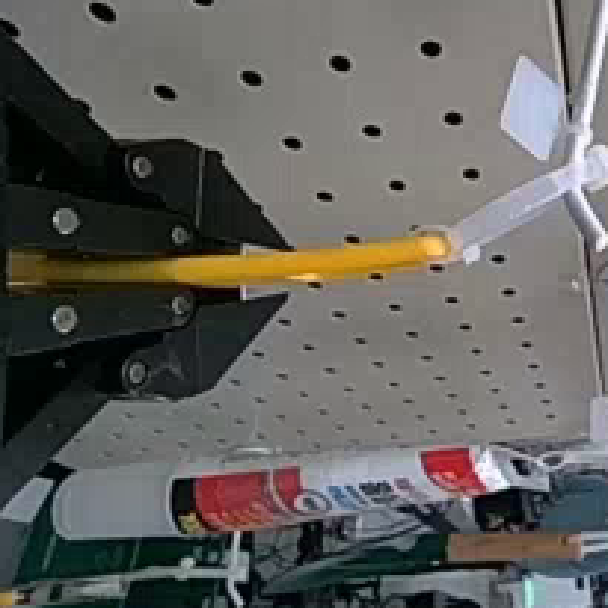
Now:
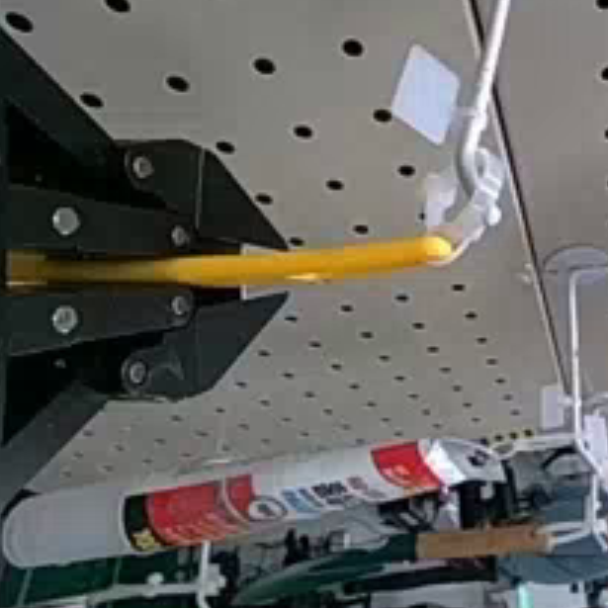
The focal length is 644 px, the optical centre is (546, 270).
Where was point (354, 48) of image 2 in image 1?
[432, 50]
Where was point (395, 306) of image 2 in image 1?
[444, 308]
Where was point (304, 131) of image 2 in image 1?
[372, 131]
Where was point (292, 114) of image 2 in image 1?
[361, 113]
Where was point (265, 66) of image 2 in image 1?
[340, 64]
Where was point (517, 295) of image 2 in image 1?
[567, 302]
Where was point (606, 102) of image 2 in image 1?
out of view
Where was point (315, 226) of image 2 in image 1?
[373, 225]
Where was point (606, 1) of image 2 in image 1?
out of view
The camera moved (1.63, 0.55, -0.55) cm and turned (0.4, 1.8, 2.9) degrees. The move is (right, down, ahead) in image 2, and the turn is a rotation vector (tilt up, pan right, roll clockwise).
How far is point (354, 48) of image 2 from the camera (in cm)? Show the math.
Match in image 1: (432, 50)
Lens distortion: small
Corrected for the turn = (432, 50) rotated by (-0.4, -1.8, -2.9) degrees = (400, 60)
Shift in x = 400 - 354 = 46 px
Pixels from centre = 400 - 546 = -146 px
Depth = (focal length × move right - pixels from centre × move ahead) / shift = (644 × 1.63 - (-146) × (-0.55)) / 46 = (1049.72 - 80.3) / 46 = 969.42 / 46 = 21.1 cm
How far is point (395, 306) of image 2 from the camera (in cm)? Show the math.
Match in image 1: (444, 308)
Lens distortion: small
Corrected for the turn = (444, 308) rotated by (-0.4, -1.8, -2.9) degrees = (425, 318)
Shift in x = 425 - 395 = 30 px
Pixels from centre = 425 - 546 = -121 px
Depth = (focal length × move right - pixels from centre × move ahead) / shift = (644 × 1.63 - (-121) × (-0.55)) / 30 = (1049.72 - 66.55) / 30 = 983.17 / 30 = 32.8 cm
